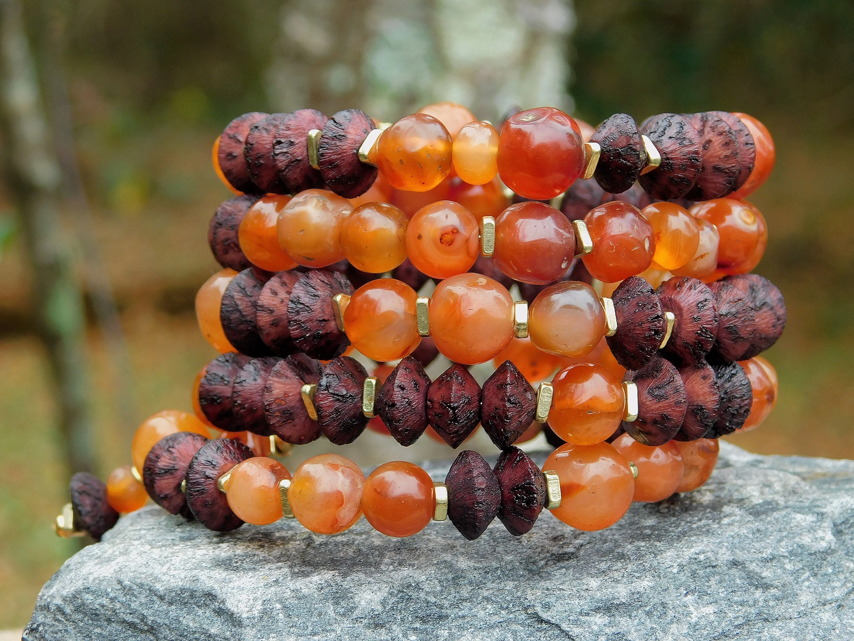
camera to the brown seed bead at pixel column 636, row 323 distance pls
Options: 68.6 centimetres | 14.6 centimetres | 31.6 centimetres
14.6 centimetres
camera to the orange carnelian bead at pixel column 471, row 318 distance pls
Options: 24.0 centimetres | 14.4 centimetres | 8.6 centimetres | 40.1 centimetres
14.4 centimetres
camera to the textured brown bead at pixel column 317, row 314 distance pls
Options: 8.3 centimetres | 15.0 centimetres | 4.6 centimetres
15.0 centimetres
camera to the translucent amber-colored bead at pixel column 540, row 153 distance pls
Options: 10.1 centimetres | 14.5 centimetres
14.5 centimetres
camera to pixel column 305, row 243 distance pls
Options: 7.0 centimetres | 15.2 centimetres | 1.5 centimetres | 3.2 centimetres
15.2 centimetres
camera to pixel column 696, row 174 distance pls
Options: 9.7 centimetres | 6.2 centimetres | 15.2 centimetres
15.2 centimetres
